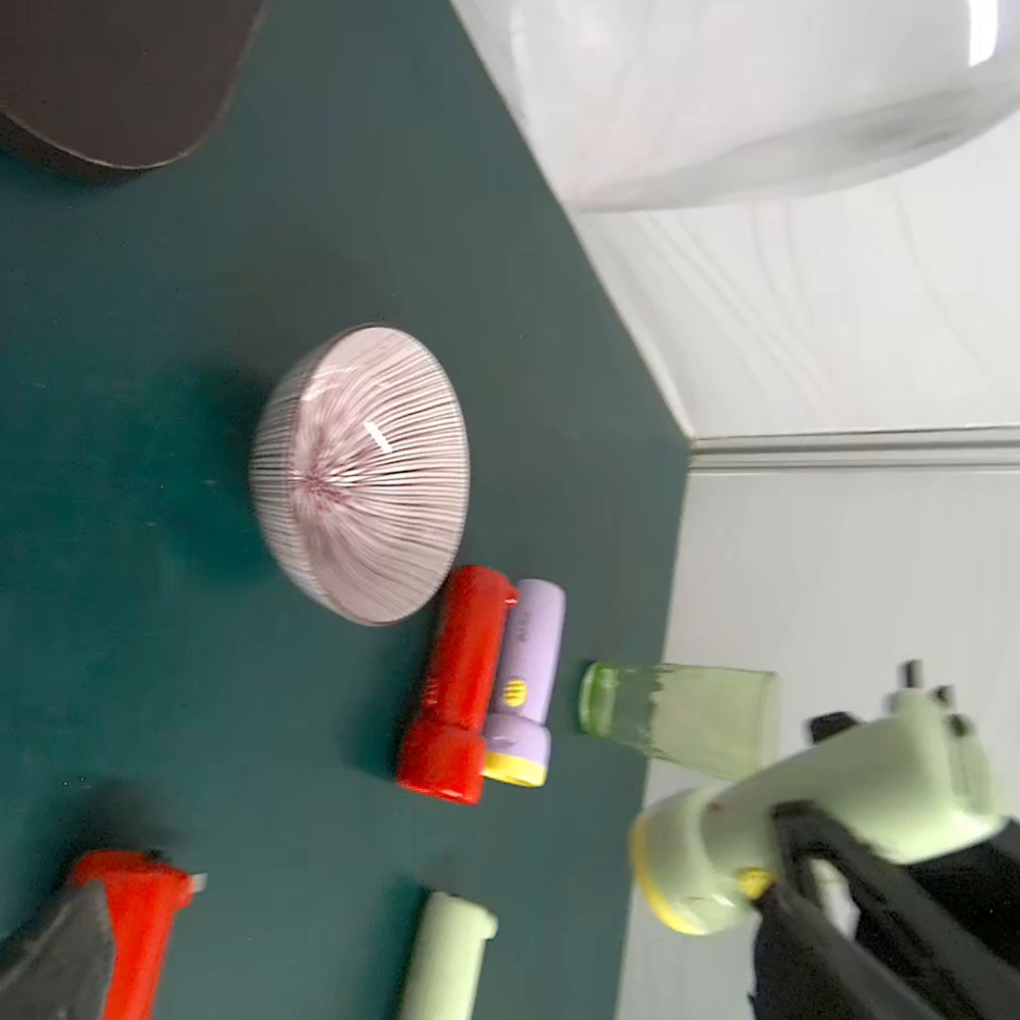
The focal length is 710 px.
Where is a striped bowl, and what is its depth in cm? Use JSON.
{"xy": [362, 454], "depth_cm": 32.8}
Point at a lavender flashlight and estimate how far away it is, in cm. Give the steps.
Location: (517, 725)
Edges: (512, 783), (534, 579)
Span in pixels = sqrt((534 - 512)^2 + (783 - 579)^2) = 205 px
Real span ≈ 12.1 cm
Depth = focal length * real span / span in pixels = 710 * 12.1 / 205 = 41.9 cm
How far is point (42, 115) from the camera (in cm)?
20.7
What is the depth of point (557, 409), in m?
0.53
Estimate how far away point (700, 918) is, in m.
0.24
